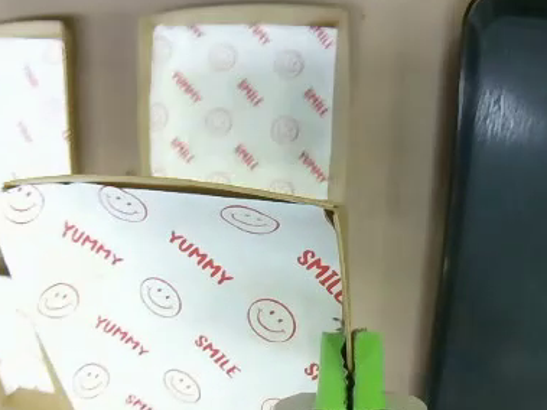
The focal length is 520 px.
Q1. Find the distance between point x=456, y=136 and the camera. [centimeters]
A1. 31.4 centimeters

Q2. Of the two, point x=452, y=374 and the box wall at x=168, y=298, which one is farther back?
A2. Point x=452, y=374

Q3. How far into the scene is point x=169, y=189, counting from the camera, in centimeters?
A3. 16.0 centimeters

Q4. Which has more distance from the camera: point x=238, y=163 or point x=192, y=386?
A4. Point x=238, y=163

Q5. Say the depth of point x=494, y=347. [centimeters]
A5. 38.0 centimeters

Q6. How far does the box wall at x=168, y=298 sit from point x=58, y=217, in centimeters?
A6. 5.1 centimeters

